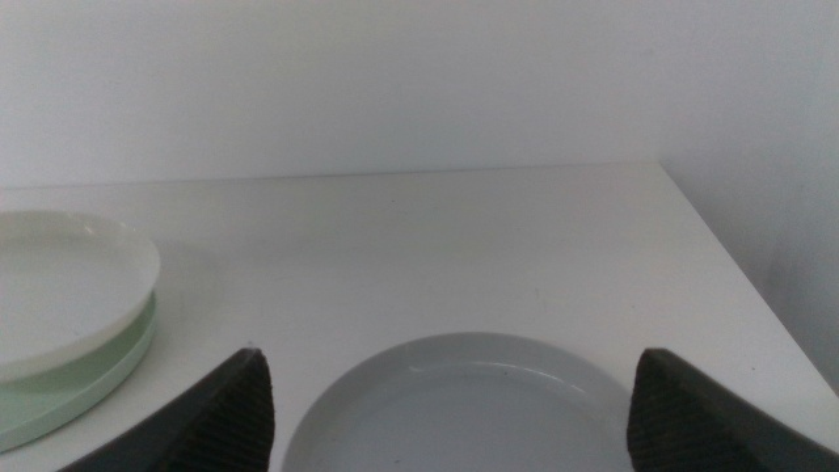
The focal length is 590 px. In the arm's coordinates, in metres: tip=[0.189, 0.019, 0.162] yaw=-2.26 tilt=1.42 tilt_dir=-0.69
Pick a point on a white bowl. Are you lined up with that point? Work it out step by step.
White bowl: pixel (59, 281)
Going straight down, the gripper lands: below the image
Error right in the image ~ -0.290 m
Error up in the image ~ 0.297 m
Image right, in the arm's axes = (cos(yaw), sin(yaw)) = (cos(-2.26), sin(-2.26)) = (-0.636, -0.772)
Image up, in the arm's axes = (-sin(yaw), cos(yaw)) = (0.772, -0.636)
Move = error right * image right + error up * image up = -0.290 * (-0.636, -0.772) + 0.297 * (0.772, -0.636) = (0.414, 0.035) m
Target = tip + move = (0.189, 0.019) + (0.414, 0.035) = (0.603, 0.054) m
Distance to move = sqrt(0.414**2 + 0.035**2) = 0.415 m
Lined up (within 0.02 m)? 0.415 >= 0.02, so no
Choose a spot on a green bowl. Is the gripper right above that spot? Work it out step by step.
Green bowl: pixel (66, 382)
Going straight down, the gripper lands: below the image
Error right in the image ~ -0.232 m
Error up in the image ~ 0.191 m
Image right, in the arm's axes = (cos(yaw), sin(yaw)) = (cos(-2.26), sin(-2.26)) = (-0.636, -0.772)
Image up, in the arm's axes = (-sin(yaw), cos(yaw)) = (0.772, -0.636)
Move = error right * image right + error up * image up = -0.232 * (-0.636, -0.772) + 0.191 * (0.772, -0.636) = (0.295, 0.058) m
Target = tip + move = (0.189, 0.019) + (0.295, 0.058) = (0.484, 0.077) m
Distance to move = sqrt(0.295**2 + 0.058**2) = 0.301 m
Lined up (within 0.02 m)? 0.301 >= 0.02, so no
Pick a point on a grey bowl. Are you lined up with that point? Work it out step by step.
Grey bowl: pixel (459, 407)
Going straight down, the gripper lands: below the image
Error right in the image ~ 0.010 m
Error up in the image ~ 0.164 m
Image right, in the arm's axes = (cos(yaw), sin(yaw)) = (cos(-2.26), sin(-2.26)) = (-0.636, -0.772)
Image up, in the arm's axes = (-sin(yaw), cos(yaw)) = (0.772, -0.636)
Move = error right * image right + error up * image up = 0.010 * (-0.636, -0.772) + 0.164 * (0.772, -0.636) = (0.120, -0.112) m
Target = tip + move = (0.189, 0.019) + (0.120, -0.112) = (0.309, -0.093) m
Distance to move = sqrt(0.120**2 + (-0.112)**2) = 0.164 m
Lined up (within 0.02 m)? 0.164 >= 0.02, so no
